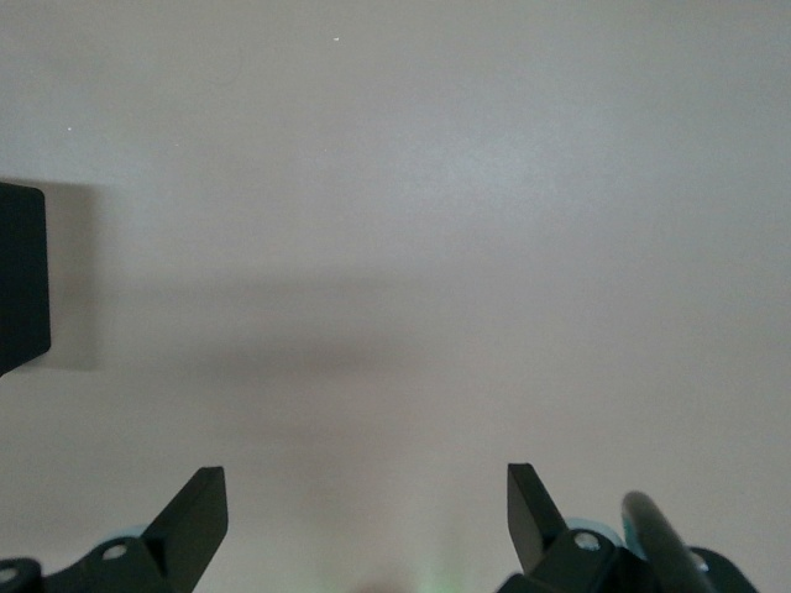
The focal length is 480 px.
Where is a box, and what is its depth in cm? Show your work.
Location: (24, 278)
Edges: (25, 187), (25, 363)
Apparent span = 363 - 187 = 176 px
Physical span ≈ 22.1 cm
Distance = focal length · physical span / apparent span = 480 · 22.1 / 176 = 60.3 cm
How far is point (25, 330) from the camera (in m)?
0.592
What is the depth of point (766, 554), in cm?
68.7
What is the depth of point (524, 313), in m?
0.634
